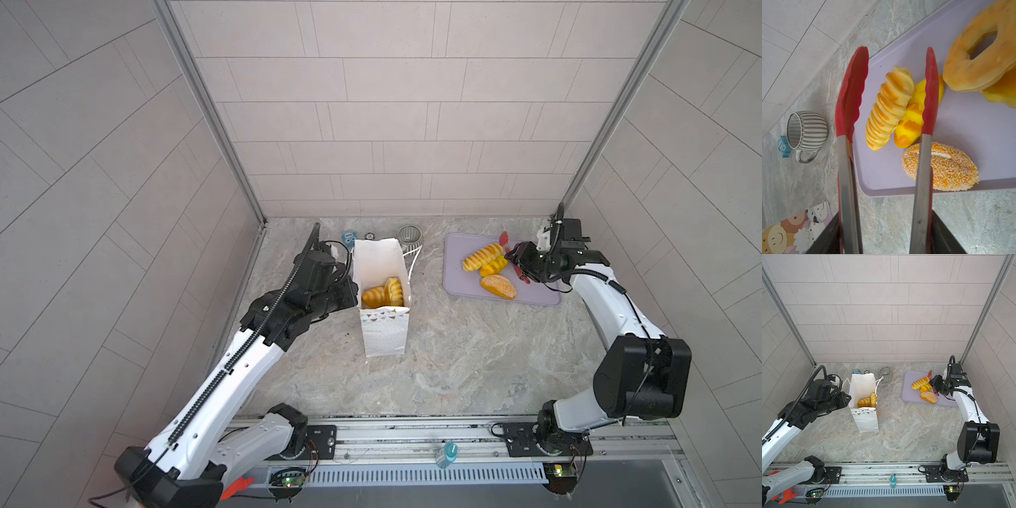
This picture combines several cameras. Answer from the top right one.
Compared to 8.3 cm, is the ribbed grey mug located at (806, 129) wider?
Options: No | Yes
Yes
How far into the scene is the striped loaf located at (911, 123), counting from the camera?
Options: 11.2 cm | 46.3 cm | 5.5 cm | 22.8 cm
22.8 cm
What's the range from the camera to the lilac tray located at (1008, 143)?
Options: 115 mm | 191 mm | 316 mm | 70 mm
191 mm
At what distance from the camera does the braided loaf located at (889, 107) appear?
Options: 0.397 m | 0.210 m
0.210 m
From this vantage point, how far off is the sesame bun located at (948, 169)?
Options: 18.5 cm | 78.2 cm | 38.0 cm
18.5 cm
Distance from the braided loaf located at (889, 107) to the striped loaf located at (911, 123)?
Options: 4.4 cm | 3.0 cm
4.4 cm
